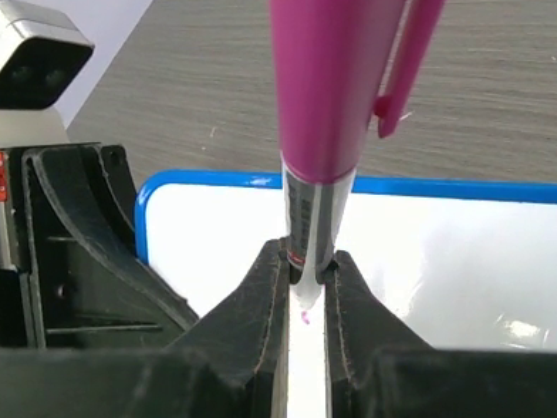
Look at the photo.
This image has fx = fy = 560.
Query: I'd like to know the distance between the surface at (225, 218) and the surface at (370, 161). Answer in centimeters. Return JSON.
Result: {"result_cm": 20.0}
Query: I'd like to know the distance between the surface at (202, 71) and the surface at (382, 269). Answer in centimeters. Return JSON.
Result: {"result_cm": 42.4}
Query: I'd like to know the distance between the surface at (520, 154) and the surface at (94, 95). Answer in centimeters. Return JSON.
Result: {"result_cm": 50.5}
Query: Depth reading at the surface at (202, 71)? Answer in centimeters. Return JSON.
Result: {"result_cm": 57.1}
Query: Give me the range from the camera to the surface at (370, 161). Answer in centimeters. Return JSON.
Result: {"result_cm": 40.1}
Query: What's the range from the camera to the surface at (225, 218)? Answer in centimeters. Return JSON.
Result: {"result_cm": 22.6}
Query: Which one's further back, the surface at (94, 95) or the surface at (488, 14)? Return JSON.
Result: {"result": "surface at (94, 95)"}
